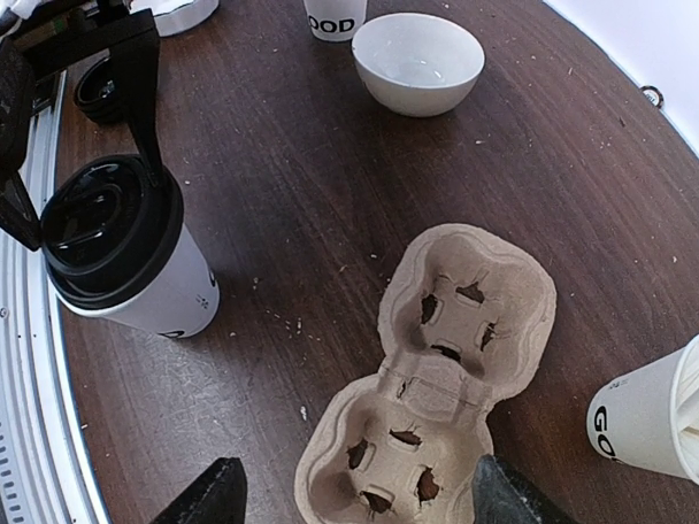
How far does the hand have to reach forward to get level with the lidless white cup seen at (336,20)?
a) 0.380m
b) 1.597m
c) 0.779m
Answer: a) 0.380m
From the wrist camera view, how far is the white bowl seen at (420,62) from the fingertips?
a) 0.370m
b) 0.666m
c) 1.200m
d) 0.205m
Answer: a) 0.370m
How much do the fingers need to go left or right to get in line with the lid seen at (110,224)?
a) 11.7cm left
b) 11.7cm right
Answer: a) 11.7cm left
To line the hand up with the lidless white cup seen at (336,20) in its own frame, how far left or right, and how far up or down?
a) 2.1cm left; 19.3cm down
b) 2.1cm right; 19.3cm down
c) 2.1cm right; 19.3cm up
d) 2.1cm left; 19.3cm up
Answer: d) 2.1cm left; 19.3cm up
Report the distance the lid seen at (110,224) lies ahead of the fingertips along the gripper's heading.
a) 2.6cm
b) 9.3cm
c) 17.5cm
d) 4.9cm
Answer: b) 9.3cm
